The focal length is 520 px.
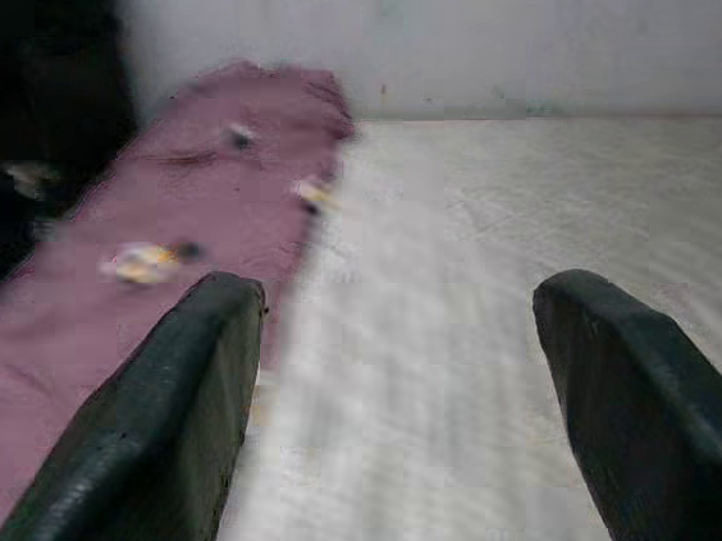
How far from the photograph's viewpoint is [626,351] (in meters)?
0.072

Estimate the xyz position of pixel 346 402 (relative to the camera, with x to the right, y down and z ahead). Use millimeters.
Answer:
(-16, 146, 579)

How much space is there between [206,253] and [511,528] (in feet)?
1.865

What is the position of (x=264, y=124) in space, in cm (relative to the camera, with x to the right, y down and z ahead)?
(-21.5, -32.4, 115.1)

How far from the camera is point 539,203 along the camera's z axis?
3.013 ft

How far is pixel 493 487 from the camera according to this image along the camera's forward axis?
0.483 metres

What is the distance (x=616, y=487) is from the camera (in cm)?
7.7

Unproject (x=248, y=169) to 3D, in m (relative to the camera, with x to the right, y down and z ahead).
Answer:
(-0.223, -0.200, 1.029)

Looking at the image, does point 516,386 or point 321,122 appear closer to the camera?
point 516,386

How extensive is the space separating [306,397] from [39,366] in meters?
0.330

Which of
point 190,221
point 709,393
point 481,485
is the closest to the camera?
point 709,393

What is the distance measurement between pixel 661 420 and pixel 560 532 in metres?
0.452

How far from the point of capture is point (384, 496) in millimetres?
484

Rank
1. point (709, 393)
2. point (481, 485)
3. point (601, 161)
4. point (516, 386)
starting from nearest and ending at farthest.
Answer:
1. point (709, 393)
2. point (481, 485)
3. point (516, 386)
4. point (601, 161)

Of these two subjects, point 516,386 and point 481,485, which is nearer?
point 481,485

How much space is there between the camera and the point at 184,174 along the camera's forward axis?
1.026m

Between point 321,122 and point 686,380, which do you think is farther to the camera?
point 321,122

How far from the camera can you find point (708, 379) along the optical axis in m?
0.065

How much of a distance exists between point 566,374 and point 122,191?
103.1 cm

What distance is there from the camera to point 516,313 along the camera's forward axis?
0.678 meters

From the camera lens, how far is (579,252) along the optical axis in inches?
31.04

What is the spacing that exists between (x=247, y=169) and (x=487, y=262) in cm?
51.9

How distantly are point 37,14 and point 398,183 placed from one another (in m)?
0.729
